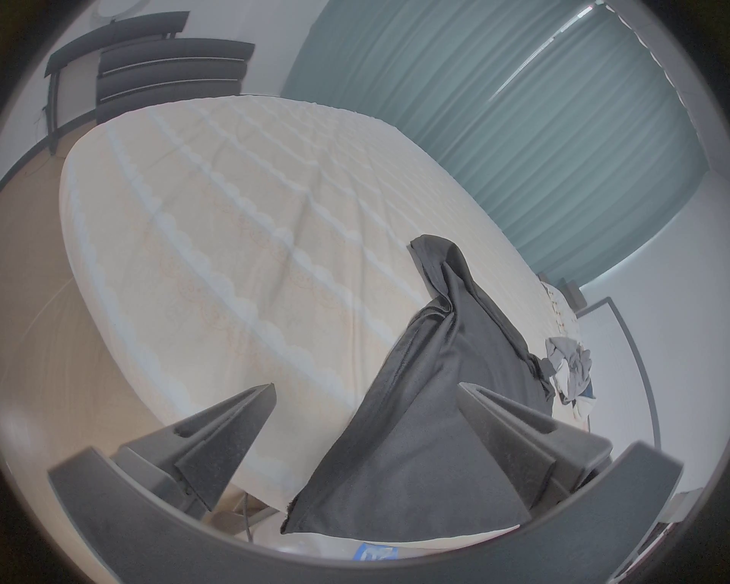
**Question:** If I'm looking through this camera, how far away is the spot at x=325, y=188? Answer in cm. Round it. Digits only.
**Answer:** 26

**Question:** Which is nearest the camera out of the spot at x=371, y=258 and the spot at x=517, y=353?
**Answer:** spot at x=371, y=258

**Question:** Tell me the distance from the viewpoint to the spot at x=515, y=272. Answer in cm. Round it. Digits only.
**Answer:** 71

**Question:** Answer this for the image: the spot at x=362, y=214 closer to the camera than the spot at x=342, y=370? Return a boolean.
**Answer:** False

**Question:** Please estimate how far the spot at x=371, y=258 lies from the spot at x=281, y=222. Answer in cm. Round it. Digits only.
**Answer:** 11

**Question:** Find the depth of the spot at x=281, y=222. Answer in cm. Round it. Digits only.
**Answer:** 19

